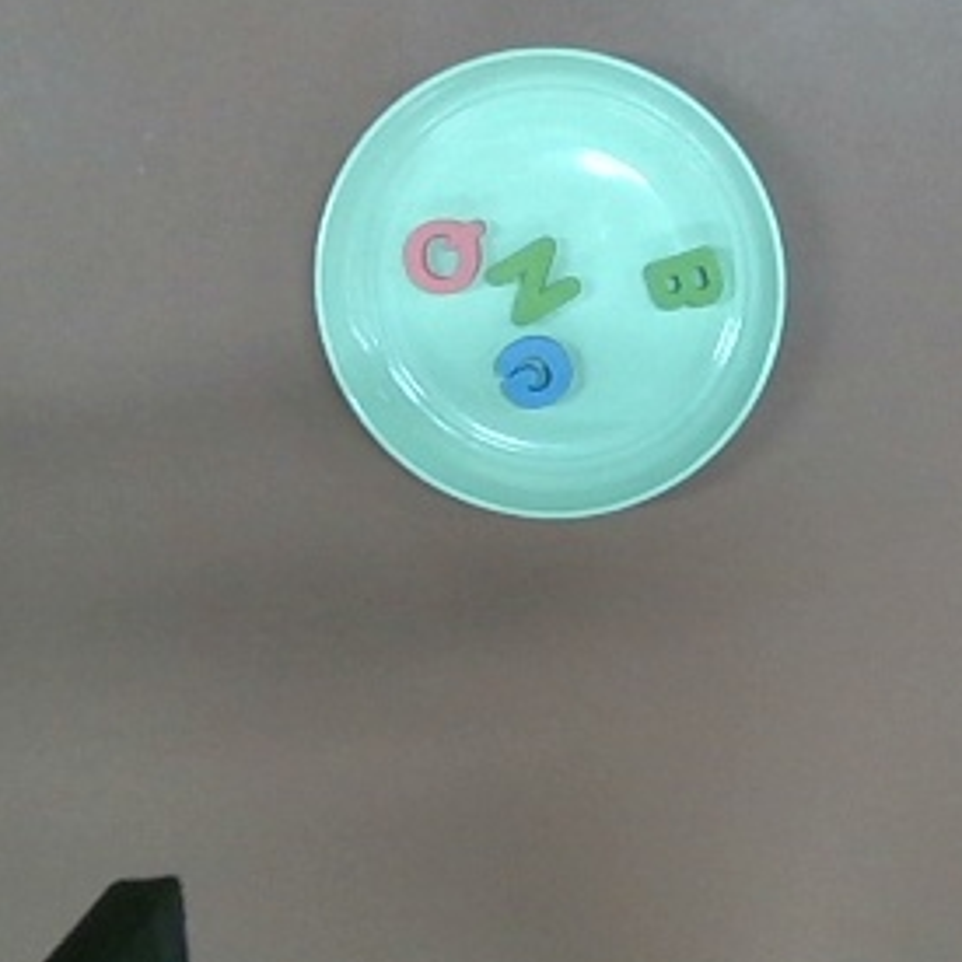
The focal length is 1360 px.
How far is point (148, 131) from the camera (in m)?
0.59
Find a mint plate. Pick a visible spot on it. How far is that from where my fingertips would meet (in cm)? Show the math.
Where the fingertips would meet: pixel (586, 897), depth ≈ 16.4 cm
Mint plate: pixel (568, 138), depth ≈ 57.6 cm
Forward = object depth - fingertip depth = 57.6 - 16.4 = 41.2 cm
Right of the fingertips ≈ -3.5 cm
Down from the fingertips ≈ -17.3 cm
Total distance = √(forward² + right² + down²) = √(41.2² + (-3.5)² + (-17.3)²) = 44.8 cm
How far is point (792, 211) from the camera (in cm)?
58.4
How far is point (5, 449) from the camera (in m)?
0.62
